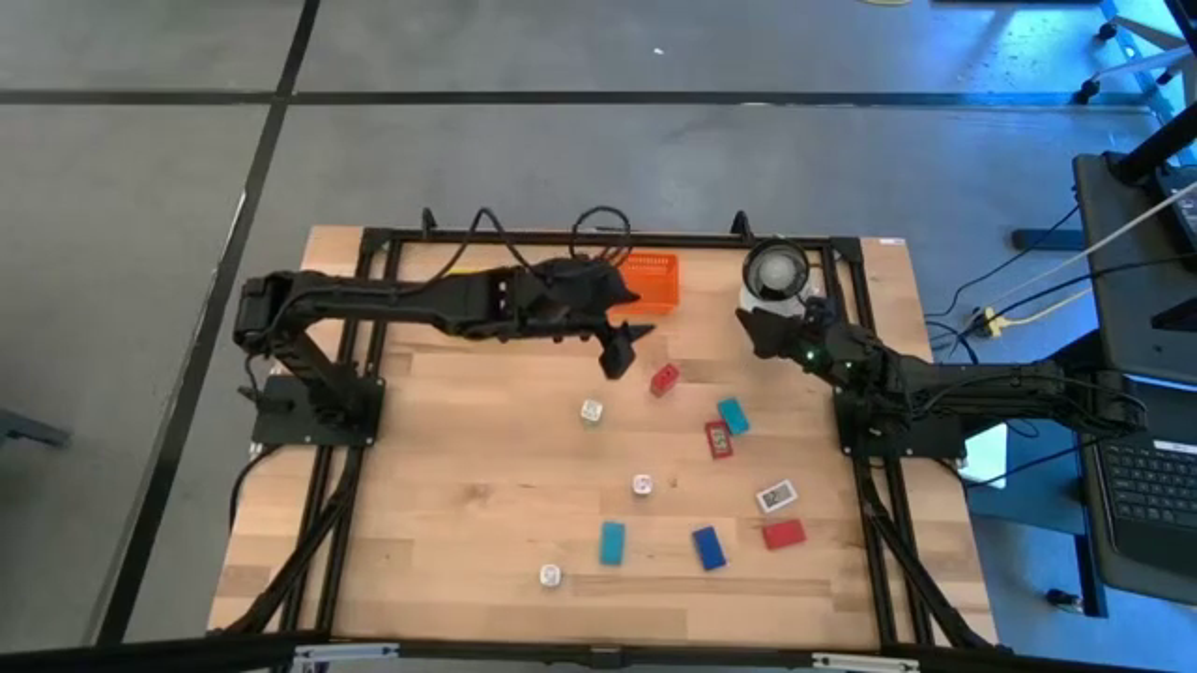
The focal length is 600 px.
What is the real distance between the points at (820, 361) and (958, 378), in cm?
18.1
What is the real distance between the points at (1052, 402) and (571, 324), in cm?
62.3
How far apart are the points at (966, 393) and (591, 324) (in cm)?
52.4
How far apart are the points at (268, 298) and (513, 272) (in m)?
0.284
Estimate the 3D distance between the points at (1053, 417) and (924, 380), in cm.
16.5
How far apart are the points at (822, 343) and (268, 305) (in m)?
0.753
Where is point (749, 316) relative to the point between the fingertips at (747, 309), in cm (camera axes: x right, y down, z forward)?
-0.9, 1.4, -4.9
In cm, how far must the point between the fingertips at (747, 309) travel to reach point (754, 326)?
6.4
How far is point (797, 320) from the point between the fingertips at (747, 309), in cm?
8.6
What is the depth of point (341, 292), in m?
0.661
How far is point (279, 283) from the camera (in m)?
0.705
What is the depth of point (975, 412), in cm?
85.4
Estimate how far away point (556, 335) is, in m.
0.750
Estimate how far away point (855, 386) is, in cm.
88.8
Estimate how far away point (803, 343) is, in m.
0.916
